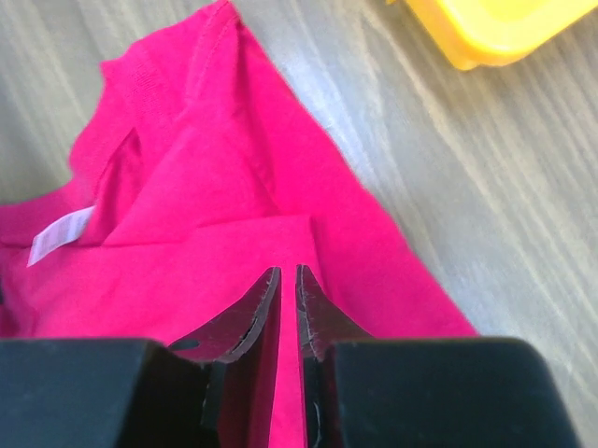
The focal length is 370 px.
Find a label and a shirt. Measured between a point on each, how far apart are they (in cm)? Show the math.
Label: at (59, 234), depth ≈ 19.9 cm
Shirt: at (216, 187), depth ≈ 19.2 cm
Offset in the image plane ≈ 9.1 cm
Depth offset = 19.9 - 19.2 = 0.7 cm
Total distance = sqrt(offset in the image plane^2 + depth offset^2) = sqrt(9.1^2 + 0.7^2) = 9.1 cm
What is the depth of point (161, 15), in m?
0.211
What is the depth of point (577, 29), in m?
0.175
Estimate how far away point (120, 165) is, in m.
0.216
